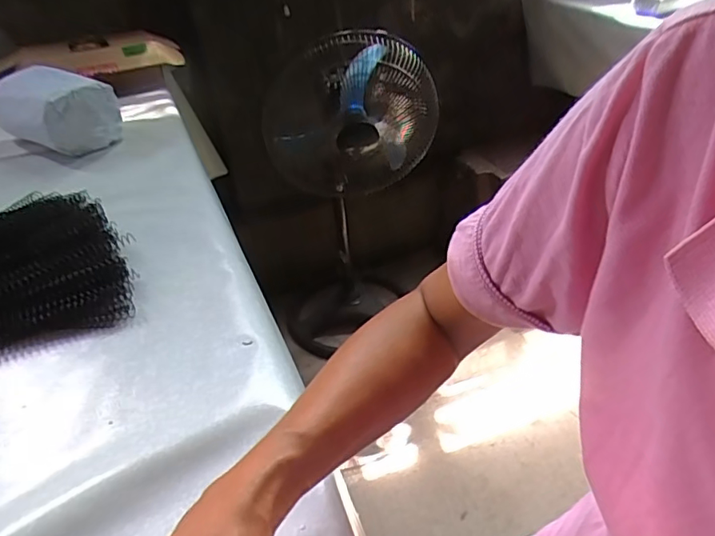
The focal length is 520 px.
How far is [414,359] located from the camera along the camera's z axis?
33.8 centimetres

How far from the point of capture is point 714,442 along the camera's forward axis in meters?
0.190

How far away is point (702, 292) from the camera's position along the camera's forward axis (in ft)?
0.553

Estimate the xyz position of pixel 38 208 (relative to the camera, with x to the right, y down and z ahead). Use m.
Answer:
(-0.368, -0.069, 0.605)

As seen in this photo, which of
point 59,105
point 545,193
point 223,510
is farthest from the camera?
point 59,105

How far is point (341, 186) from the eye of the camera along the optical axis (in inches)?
56.24

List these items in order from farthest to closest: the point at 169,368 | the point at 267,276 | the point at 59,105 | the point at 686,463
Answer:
the point at 267,276 → the point at 59,105 → the point at 169,368 → the point at 686,463

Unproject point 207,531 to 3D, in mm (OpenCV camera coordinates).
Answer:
(-61, 107, 212)

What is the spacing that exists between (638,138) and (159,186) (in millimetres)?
693

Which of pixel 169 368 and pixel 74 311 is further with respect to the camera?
pixel 74 311

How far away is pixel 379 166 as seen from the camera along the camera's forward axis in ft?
4.580

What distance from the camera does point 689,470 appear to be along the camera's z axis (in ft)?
0.655

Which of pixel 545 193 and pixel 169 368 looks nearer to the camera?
pixel 545 193

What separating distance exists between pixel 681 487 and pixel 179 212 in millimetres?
629

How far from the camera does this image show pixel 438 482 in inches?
50.33

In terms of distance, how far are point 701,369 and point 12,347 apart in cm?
55.0

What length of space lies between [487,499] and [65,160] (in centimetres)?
112.7

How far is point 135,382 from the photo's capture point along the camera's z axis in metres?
0.454

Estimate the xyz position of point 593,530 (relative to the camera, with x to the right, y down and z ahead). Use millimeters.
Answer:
(158, 177, 353)

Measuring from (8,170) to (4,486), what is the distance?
608 millimetres

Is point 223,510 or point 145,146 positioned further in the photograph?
point 145,146

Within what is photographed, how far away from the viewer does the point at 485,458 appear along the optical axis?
132.0 cm

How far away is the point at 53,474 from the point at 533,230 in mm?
366
